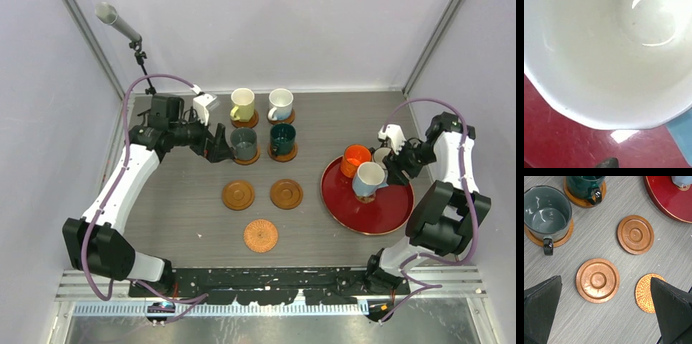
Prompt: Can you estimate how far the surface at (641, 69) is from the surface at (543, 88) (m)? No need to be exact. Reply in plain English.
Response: roughly 0.04 m

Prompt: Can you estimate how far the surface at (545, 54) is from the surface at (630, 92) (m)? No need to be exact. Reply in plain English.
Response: roughly 0.04 m

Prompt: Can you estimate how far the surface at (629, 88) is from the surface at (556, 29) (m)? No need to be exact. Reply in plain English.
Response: roughly 0.04 m

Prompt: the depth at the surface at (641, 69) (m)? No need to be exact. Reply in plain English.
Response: Around 0.16 m.

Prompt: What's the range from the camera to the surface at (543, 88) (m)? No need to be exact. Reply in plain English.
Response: Roughly 0.15 m.

